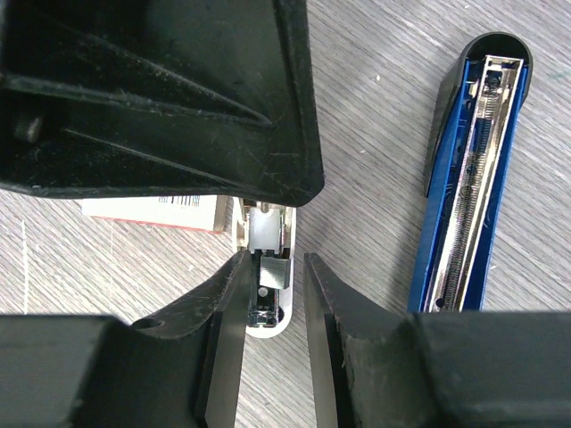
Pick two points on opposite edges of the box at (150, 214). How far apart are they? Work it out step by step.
Physical size: about 7.0 cm
Opposite edges: (85, 214), (225, 214)
Size in pixels = 225 - 85 = 140 px
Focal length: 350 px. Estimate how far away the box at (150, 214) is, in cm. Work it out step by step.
Depth = focal length * physical size / size in pixels = 350 * 7.0 / 140 = 17.5 cm
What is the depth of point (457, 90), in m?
0.139
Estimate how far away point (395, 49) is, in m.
0.164
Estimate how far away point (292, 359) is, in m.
0.174
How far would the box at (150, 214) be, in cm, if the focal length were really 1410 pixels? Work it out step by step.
Depth = focal length * physical size / size in pixels = 1410 * 7.0 / 140 = 70.5 cm
